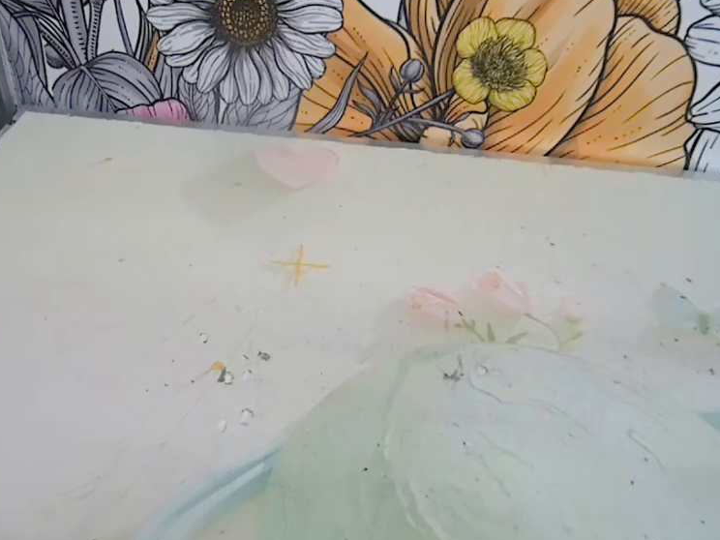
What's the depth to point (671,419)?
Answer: It's about 28.1 centimeters away.
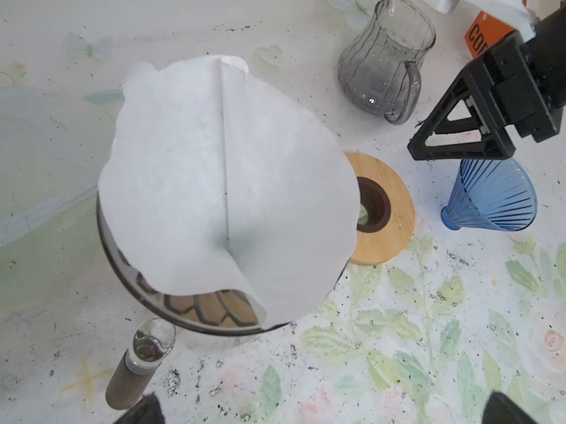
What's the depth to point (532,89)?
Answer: It's about 19.0 centimeters away.
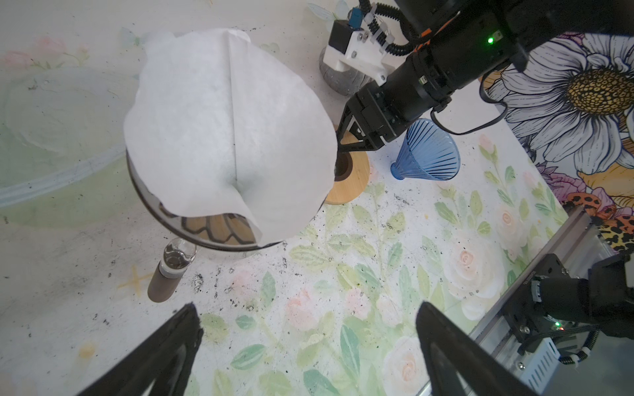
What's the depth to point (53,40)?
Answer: It's about 28.5 centimeters away.
